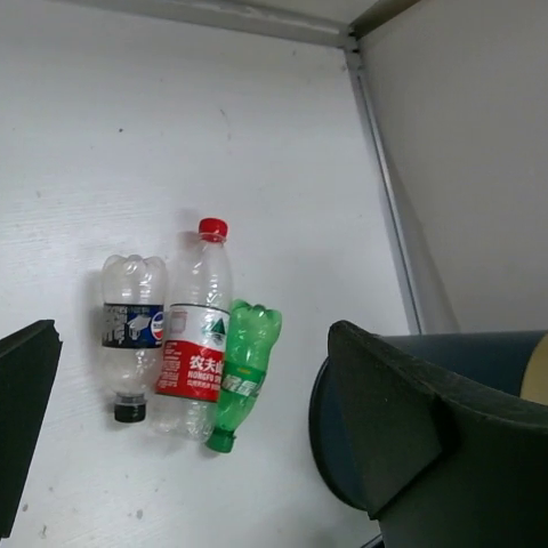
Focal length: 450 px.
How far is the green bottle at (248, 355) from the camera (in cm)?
47.8
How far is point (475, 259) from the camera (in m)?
0.675
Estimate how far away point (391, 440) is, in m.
0.098
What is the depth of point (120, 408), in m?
0.414
